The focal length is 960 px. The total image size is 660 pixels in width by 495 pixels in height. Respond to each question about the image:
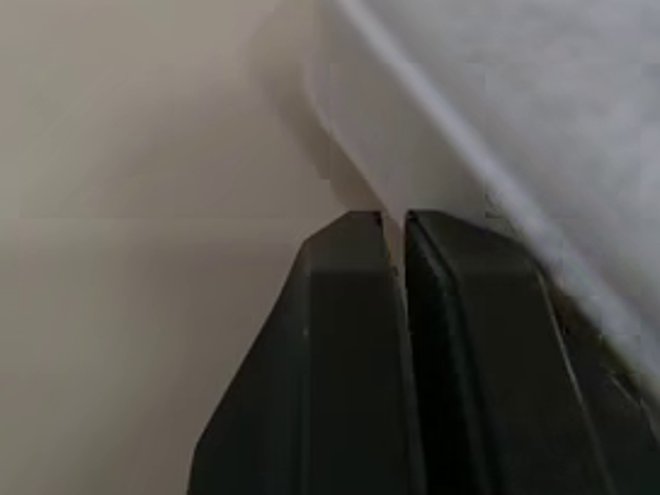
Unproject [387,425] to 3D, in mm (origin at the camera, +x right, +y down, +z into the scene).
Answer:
(4, 12, 64)

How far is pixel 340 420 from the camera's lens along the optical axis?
64mm

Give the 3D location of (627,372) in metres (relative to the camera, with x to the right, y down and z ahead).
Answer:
(0.023, 0.010, 0.075)

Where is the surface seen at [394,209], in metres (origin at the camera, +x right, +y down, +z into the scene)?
(0.007, -0.004, 0.106)

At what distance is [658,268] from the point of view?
0.244ft

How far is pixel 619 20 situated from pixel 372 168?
0.103 ft

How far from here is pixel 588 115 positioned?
0.082m

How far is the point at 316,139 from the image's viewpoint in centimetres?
12.3

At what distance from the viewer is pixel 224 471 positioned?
63mm

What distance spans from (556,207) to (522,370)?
19 millimetres

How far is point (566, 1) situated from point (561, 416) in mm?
46

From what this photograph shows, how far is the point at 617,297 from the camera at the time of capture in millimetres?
76

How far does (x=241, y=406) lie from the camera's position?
0.221 feet

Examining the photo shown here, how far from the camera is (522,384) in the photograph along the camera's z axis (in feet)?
0.214

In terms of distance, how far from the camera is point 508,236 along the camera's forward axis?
8.2 centimetres
